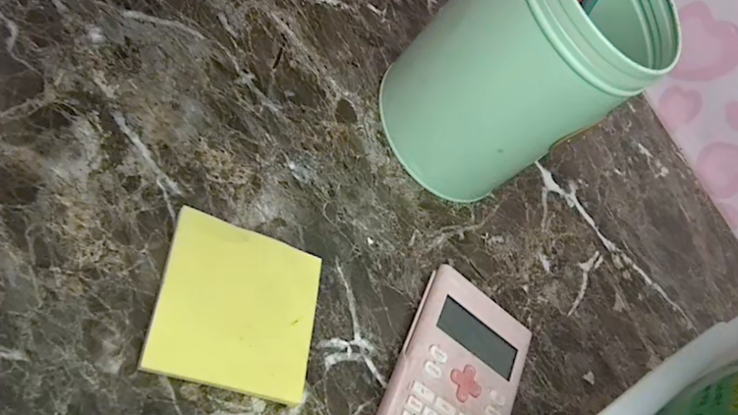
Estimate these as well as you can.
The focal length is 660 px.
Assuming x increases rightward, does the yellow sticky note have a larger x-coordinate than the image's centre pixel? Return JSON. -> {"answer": "no"}
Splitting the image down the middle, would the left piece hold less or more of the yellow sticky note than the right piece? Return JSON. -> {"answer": "more"}
